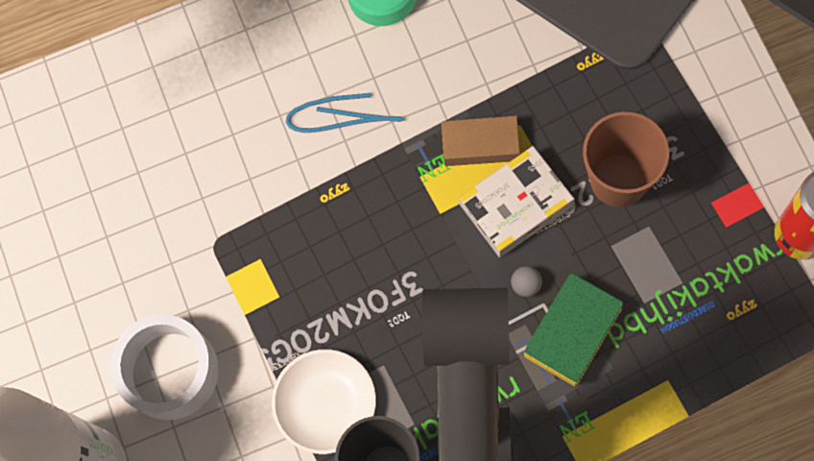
The straight-line distance between the cup located at (624, 157) and the spot at pixel (428, 370) is 1 ft.
Relative to the camera, the bowl located at (321, 399) sits at a depth of 4 ft.
The distance between the lens and the cup located at (624, 157) is 5 ft.
The ball located at (526, 281) is at a depth of 4 ft.
